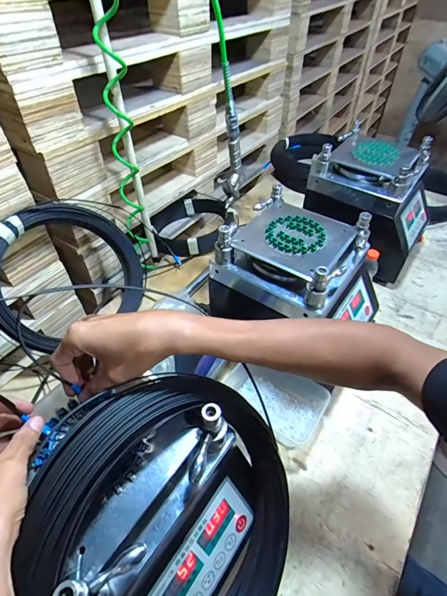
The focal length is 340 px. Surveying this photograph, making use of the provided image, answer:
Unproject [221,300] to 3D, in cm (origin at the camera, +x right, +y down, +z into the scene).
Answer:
(-0.3, 0.5, 66.2)

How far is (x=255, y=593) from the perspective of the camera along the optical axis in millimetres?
379

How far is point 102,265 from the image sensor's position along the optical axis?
90.0cm

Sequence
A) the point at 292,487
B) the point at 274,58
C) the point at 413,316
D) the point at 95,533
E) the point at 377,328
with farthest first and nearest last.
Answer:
the point at 274,58 > the point at 413,316 > the point at 292,487 > the point at 377,328 > the point at 95,533

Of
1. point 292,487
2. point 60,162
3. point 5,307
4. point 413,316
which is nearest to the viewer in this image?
point 292,487

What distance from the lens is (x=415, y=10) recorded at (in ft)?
6.908

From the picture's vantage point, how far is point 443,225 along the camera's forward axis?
1071 millimetres

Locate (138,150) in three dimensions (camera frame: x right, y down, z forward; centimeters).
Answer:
(-22.7, -39.3, 91.0)

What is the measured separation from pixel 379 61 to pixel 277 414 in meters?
2.283

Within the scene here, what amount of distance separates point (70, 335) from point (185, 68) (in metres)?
0.821

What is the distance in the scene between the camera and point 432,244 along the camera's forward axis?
0.988m

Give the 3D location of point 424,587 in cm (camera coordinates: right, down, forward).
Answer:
(31.9, 46.1, 54.2)

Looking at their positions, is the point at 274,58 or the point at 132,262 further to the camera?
the point at 274,58

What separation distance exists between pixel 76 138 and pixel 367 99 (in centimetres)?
222.9

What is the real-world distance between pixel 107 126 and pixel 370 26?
5.475 ft

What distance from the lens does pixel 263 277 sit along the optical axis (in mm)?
572

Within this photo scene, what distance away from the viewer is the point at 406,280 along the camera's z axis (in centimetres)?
89.1

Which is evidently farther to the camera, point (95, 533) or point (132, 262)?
point (132, 262)

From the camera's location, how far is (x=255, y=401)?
2.167ft

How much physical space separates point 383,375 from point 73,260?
2.527 feet

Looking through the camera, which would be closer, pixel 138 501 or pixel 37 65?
pixel 138 501

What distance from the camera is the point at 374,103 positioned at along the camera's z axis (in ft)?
7.705

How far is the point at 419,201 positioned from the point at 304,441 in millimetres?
665
